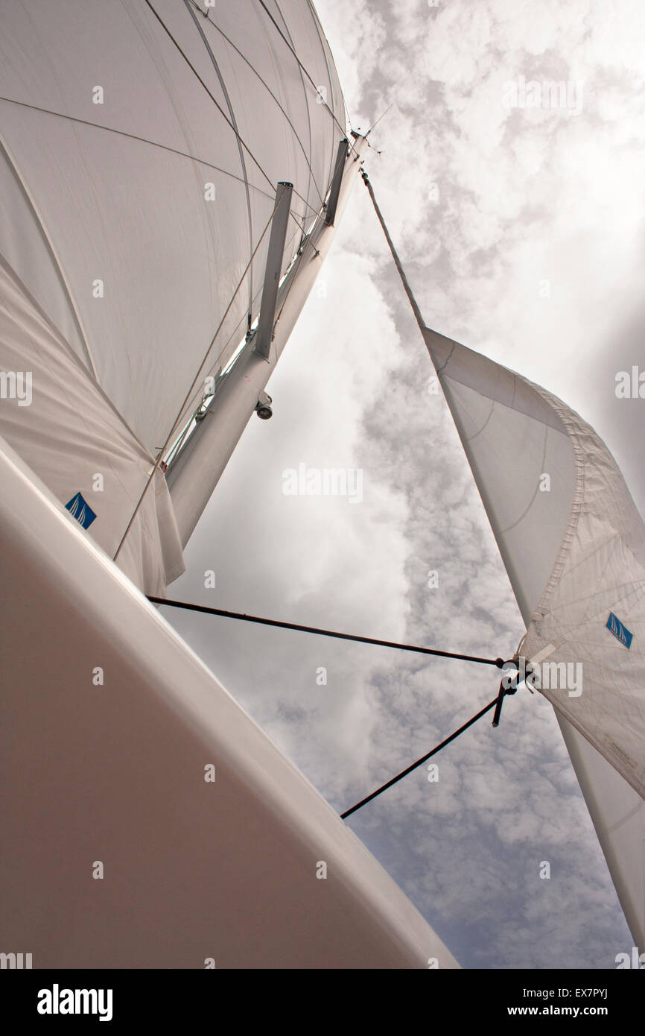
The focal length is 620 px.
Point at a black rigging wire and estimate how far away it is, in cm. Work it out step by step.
Pixel: (328, 633)
Edge pixels: (148, 599), (502, 664)
Span in the image = √((502 - 148)² + (664 - 599)²) = 360 px
Physical span ≈ 200.0 cm
Depth = focal length × physical span / span in the image = 620 × 200.0 / 360 = 344.4 cm
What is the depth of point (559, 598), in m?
3.676
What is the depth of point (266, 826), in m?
0.955
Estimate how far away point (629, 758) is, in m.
3.273
